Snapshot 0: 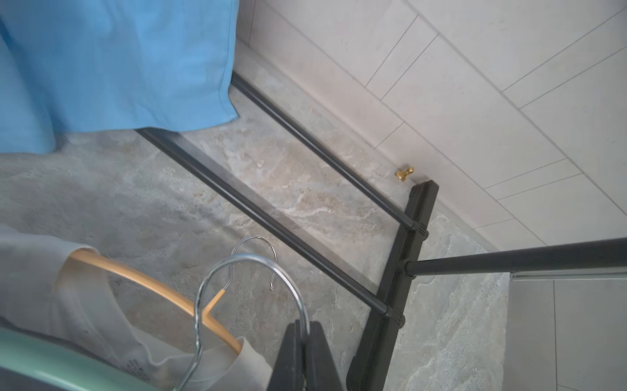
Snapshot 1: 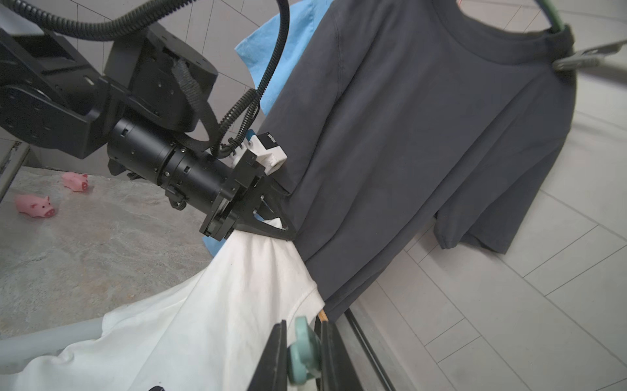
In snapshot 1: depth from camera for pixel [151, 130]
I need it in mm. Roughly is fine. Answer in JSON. {"answer_mm": 214}
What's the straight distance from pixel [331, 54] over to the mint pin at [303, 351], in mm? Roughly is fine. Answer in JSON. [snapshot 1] {"answer_mm": 325}
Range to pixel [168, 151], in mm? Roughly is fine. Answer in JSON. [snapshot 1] {"answer_mm": 219}
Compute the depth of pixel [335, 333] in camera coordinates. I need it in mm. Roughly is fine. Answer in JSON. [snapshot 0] {"answer_mm": 335}
